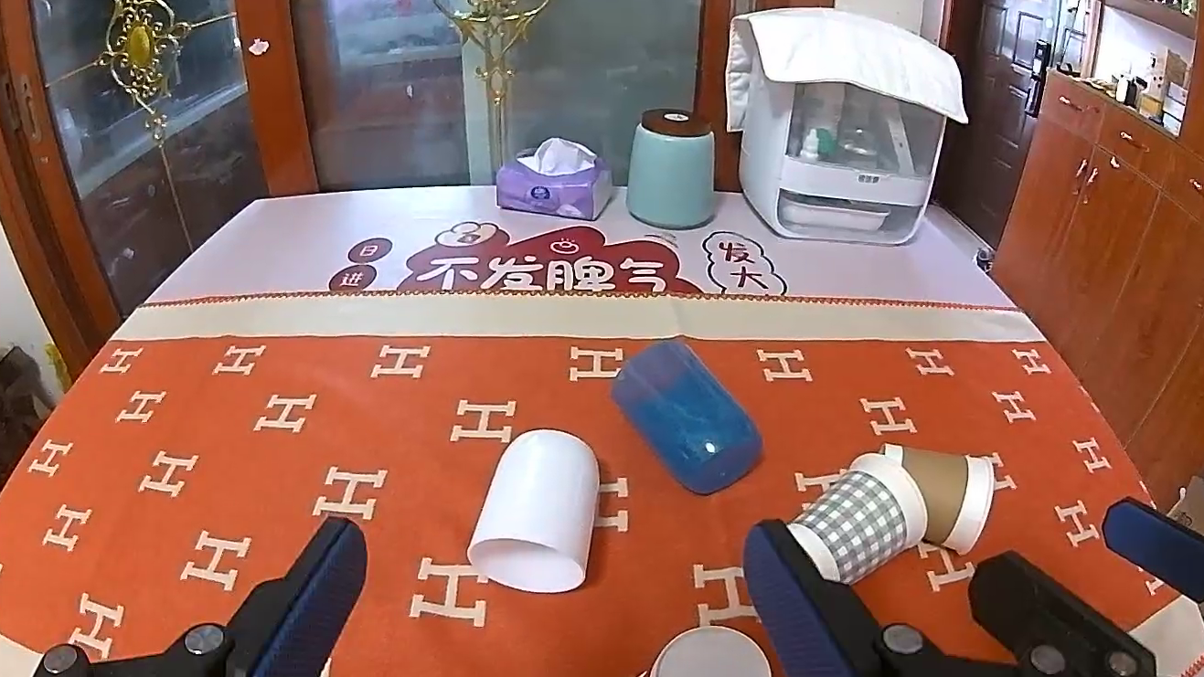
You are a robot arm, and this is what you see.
Is the white cup at pixel (533, 532)'s width under 4 centimeters?
No
What is the maximum extent of the white cup at pixel (533, 532)?
10 centimeters
How far does the camera sit from the white appliance at pixel (843, 102)?
60 centimeters
What distance separates the white cup at pixel (533, 532) from the camera?
30 centimeters
